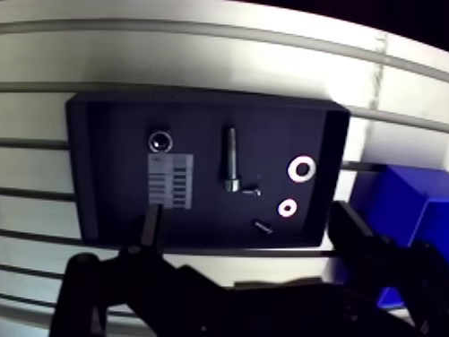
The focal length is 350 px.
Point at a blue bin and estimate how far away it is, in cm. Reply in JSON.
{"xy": [427, 220], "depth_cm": 30.5}
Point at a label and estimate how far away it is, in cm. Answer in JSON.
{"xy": [170, 179], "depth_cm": 28.3}
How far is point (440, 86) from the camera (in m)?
0.25
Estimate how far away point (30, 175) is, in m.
0.29
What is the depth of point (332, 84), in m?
0.26
